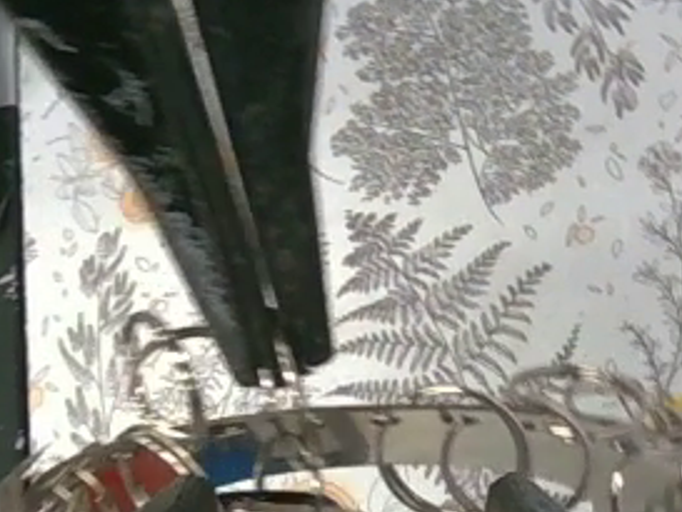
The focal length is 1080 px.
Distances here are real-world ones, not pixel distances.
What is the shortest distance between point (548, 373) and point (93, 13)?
1.057ft

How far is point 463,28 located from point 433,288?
12.9 centimetres

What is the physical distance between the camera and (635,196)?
0.44 meters

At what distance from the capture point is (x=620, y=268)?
0.42 meters

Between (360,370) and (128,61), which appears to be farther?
(360,370)

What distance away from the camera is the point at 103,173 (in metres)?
0.51

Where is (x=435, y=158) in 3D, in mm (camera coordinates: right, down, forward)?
(40, -41, 468)

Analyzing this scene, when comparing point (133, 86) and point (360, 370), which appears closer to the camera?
point (133, 86)

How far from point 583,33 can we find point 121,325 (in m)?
0.24

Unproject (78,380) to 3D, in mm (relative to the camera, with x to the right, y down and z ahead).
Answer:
(-111, 54, 457)

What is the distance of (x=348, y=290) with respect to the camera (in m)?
0.45

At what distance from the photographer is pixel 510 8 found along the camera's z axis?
1.625 feet

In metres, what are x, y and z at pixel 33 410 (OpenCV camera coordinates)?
(-0.130, 0.066, 0.455)

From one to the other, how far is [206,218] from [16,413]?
1.163ft

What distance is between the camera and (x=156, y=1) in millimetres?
116

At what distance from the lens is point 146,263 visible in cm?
47.7

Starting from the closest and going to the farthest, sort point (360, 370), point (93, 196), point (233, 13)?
point (233, 13)
point (360, 370)
point (93, 196)

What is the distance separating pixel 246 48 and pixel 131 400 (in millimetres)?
346

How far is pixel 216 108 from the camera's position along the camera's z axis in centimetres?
12.4

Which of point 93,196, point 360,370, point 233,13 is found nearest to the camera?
point 233,13

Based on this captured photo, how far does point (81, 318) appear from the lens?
18.55 inches

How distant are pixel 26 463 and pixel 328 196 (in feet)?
0.56
